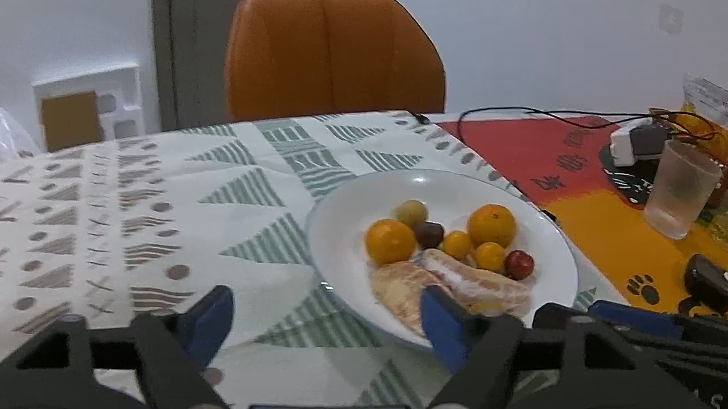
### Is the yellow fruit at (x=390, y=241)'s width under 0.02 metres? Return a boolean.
false

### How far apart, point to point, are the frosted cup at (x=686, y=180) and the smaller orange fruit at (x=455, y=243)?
0.312 metres

